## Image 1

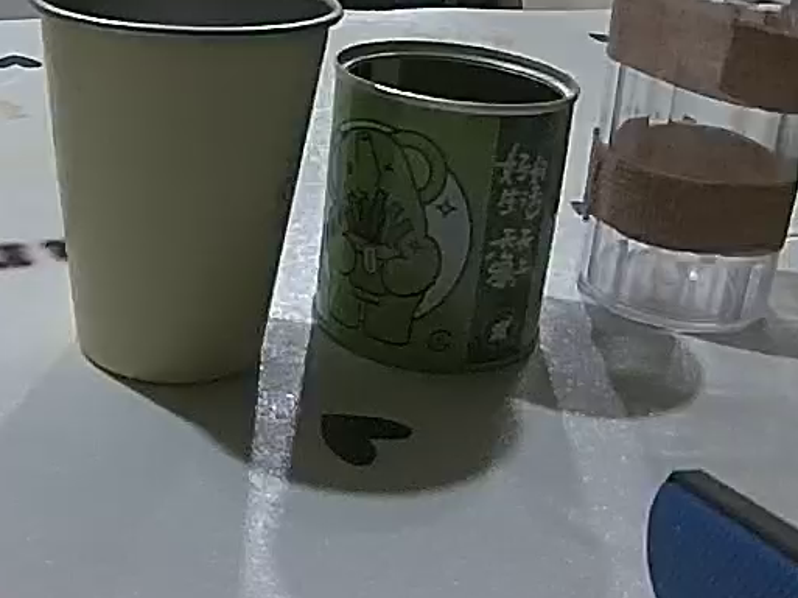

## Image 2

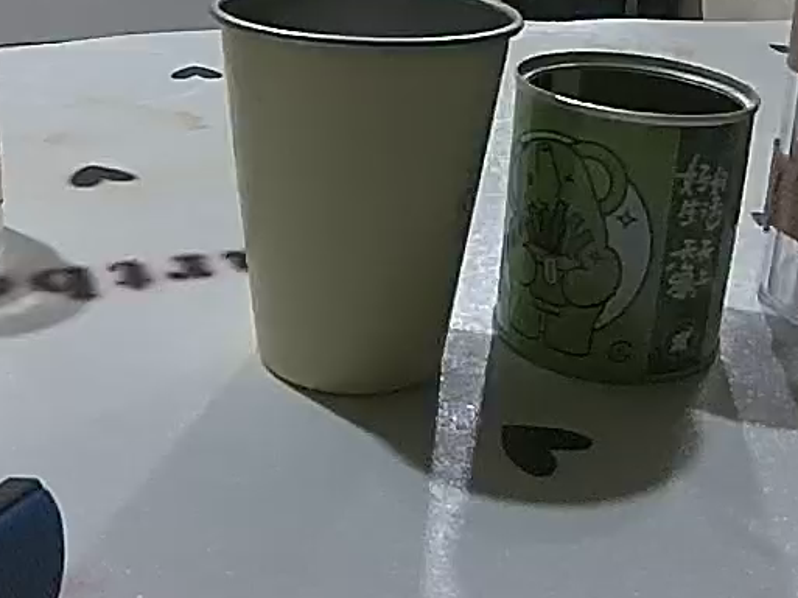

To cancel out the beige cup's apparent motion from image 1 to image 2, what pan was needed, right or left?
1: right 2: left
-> 1
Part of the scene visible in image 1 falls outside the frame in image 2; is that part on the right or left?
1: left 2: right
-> 2
